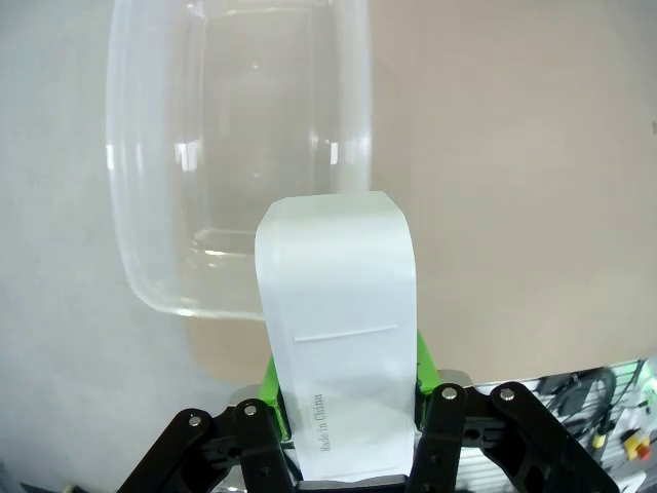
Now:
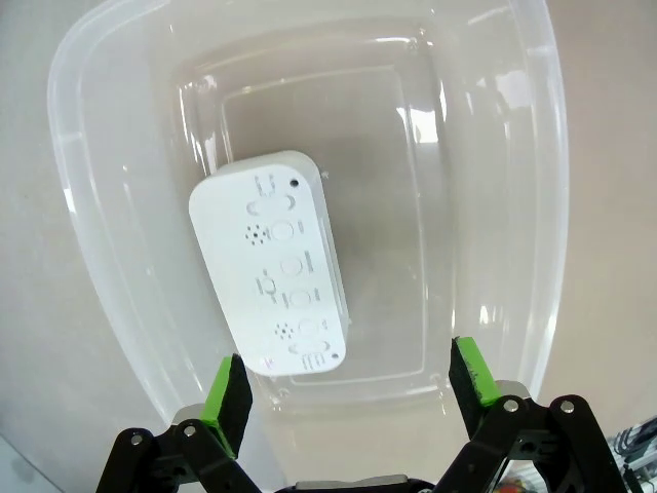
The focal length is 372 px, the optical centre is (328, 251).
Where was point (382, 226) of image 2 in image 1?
[289, 108]
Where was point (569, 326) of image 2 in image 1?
[438, 221]
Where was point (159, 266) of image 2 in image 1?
[143, 94]
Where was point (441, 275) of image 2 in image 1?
[327, 151]
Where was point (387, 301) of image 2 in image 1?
[286, 166]
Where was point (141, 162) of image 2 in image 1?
[152, 35]
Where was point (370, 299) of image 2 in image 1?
[274, 162]
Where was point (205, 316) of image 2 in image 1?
[160, 147]
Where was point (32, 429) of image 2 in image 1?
out of view
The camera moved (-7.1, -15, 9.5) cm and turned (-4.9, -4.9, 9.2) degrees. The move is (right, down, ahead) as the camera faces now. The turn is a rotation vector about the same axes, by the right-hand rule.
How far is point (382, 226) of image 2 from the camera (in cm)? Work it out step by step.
Match in image 1: (289, 108)
Lens distortion: too large to triangulate
Estimated depth ≈ 24.8 cm
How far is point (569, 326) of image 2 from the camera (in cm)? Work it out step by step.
Match in image 1: (438, 221)
Lens distortion: too large to triangulate
Estimated depth ≈ 27.3 cm
